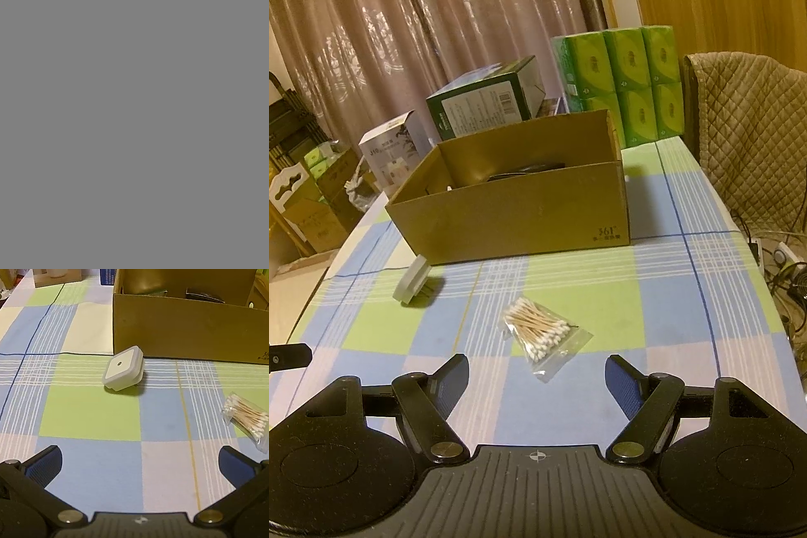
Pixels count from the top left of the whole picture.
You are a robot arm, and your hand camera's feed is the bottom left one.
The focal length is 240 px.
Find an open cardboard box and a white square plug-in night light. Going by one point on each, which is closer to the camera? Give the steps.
Open cardboard box: pixel (198, 331), depth ≈ 38.2 cm
White square plug-in night light: pixel (123, 373), depth ≈ 34.3 cm
Comparison: 34.3 < 38.2
Answer: white square plug-in night light
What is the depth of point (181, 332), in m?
0.385
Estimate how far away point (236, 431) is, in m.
0.346
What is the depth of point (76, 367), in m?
0.404
